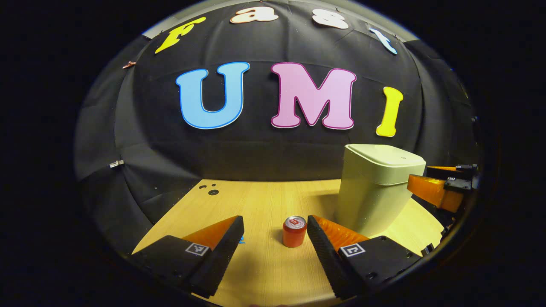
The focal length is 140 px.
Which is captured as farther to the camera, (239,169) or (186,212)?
(239,169)

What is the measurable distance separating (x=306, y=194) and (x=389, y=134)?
1.717 ft

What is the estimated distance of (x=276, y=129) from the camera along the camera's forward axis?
0.539 meters

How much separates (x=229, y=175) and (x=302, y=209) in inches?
16.23

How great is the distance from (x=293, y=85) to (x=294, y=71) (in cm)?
6.7

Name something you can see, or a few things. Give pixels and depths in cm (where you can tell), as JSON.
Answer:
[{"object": "blue crumpled paper", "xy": [242, 239]}, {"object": "pale green garbage bin", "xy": [375, 192], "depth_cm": 20.8}, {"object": "desk", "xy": [264, 273]}, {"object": "pop can", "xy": [294, 231], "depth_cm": 27.7}]

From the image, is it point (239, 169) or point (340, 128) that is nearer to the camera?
point (340, 128)

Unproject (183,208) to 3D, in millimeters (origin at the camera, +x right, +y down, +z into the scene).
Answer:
(-389, 249, 459)

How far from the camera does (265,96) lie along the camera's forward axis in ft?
1.562

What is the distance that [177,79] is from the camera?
40.5 cm

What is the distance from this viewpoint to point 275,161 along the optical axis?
0.620 meters

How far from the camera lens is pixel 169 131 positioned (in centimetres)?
53.0

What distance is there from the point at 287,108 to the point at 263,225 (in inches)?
19.26

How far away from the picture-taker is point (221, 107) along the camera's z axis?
48.9 centimetres

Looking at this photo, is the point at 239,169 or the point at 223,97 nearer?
the point at 223,97

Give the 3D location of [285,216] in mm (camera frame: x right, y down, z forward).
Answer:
(41, 238, 450)

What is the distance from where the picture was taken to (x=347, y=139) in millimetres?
546

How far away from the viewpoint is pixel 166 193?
61.7 cm
